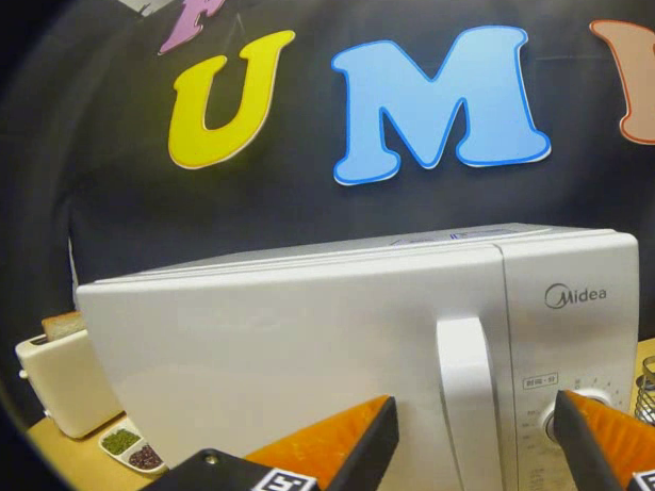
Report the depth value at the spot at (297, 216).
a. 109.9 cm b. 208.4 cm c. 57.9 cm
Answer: c
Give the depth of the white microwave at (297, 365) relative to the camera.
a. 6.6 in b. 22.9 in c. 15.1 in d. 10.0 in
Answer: a
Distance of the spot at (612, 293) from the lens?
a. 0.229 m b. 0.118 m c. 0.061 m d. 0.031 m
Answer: b
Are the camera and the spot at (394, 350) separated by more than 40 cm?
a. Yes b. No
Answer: b
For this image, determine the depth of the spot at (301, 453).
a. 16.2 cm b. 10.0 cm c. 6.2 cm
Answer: b
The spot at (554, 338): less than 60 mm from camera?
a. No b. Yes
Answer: a
